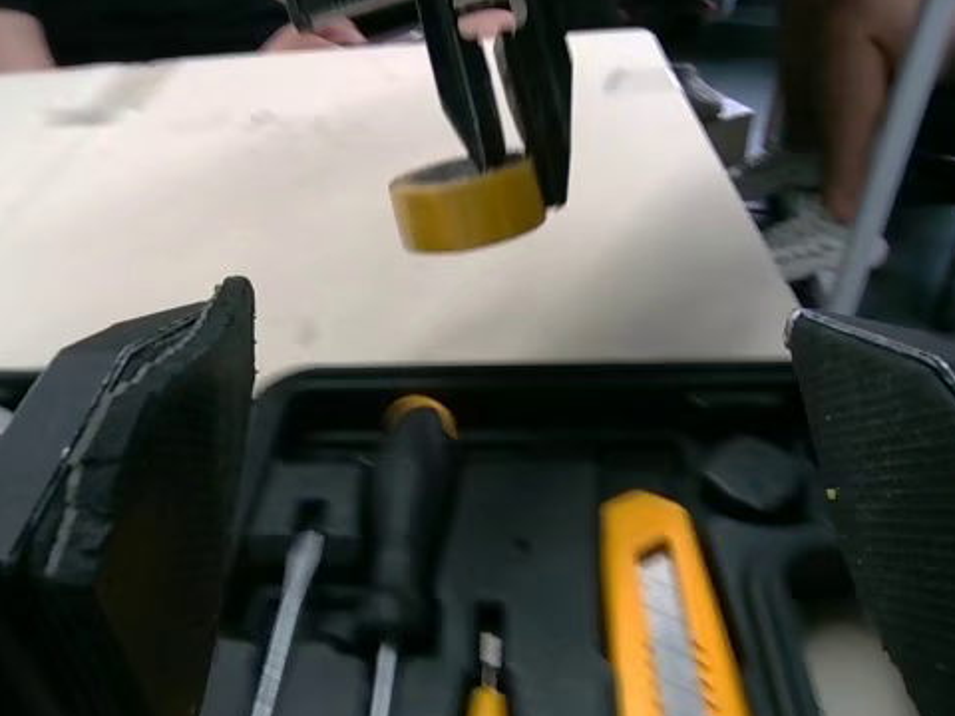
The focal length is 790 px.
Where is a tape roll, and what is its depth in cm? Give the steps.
Pixel: (454, 205)
Opposite edges: (396, 220), (537, 185)
Span in pixels = √((537 - 396)² + (220 - 185)²) = 145 px
Actual span ≈ 4.8 cm
Distance = focal length × actual span / span in pixels = 790 × 4.8 / 145 = 26.2 cm
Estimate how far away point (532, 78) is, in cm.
23.4
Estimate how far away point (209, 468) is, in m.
0.08
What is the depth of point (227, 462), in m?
0.08
